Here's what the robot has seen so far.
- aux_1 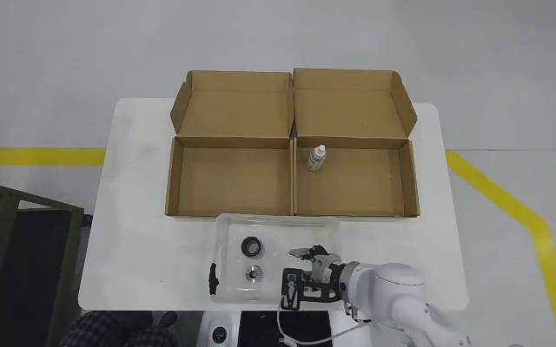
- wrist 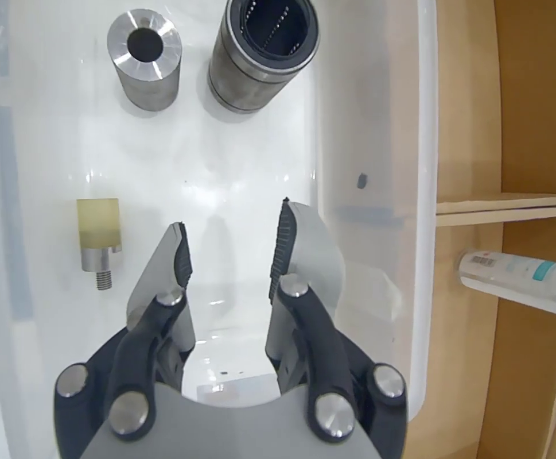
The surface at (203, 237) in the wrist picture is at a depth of 19.9 cm.
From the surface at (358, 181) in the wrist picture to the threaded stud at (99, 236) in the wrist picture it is 17.0 cm.
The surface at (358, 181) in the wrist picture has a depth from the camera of 18.8 cm.
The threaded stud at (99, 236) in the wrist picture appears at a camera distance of 15.5 cm.
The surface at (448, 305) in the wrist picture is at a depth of 29.3 cm.
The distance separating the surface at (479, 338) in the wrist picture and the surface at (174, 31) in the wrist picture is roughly 40.3 cm.
